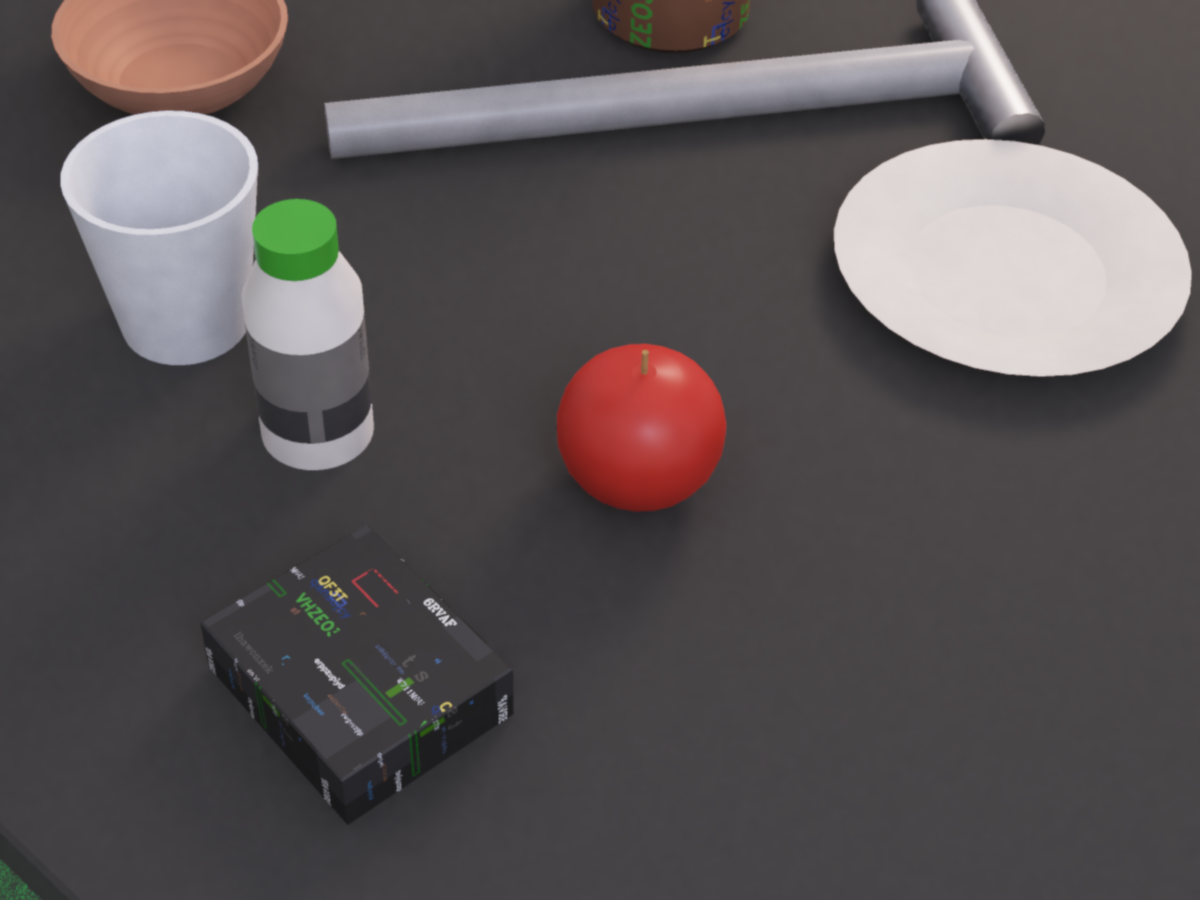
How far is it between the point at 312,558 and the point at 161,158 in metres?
0.200

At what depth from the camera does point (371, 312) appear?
83.3 centimetres

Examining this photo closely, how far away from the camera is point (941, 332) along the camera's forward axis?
81.7 cm

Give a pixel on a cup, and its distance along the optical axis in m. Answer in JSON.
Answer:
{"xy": [178, 267], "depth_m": 0.761}

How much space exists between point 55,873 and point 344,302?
0.732 ft

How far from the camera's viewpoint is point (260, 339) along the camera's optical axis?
727mm

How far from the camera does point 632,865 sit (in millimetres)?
655

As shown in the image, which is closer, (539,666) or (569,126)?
(539,666)

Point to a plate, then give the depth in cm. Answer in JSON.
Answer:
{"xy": [1012, 257], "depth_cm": 86.1}

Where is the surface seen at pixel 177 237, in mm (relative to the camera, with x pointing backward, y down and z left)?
(-747, -80, 159)

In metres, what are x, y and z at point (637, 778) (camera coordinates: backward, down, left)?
(-0.678, 0.113, -0.013)

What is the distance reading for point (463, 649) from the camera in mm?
680

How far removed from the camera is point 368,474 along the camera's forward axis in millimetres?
771

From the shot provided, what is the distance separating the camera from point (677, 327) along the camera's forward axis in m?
0.832

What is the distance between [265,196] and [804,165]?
0.244 metres

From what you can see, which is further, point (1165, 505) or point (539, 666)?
point (1165, 505)

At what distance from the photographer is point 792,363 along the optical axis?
2.686ft

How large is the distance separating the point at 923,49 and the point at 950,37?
2.3 cm

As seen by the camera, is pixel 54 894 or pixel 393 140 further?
pixel 393 140
